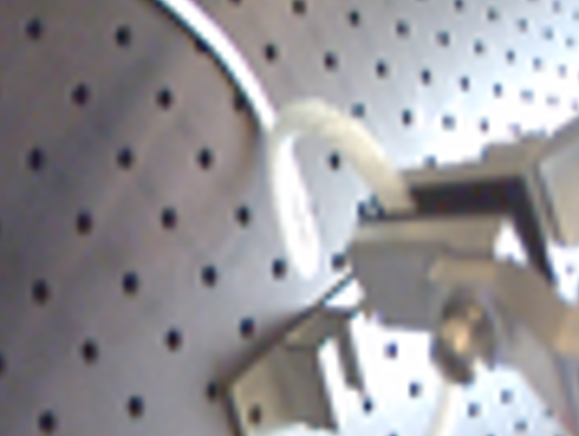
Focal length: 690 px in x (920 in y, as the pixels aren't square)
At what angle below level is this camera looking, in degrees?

51°

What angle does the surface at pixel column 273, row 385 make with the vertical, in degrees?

87°

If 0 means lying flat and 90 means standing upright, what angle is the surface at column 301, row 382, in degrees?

88°

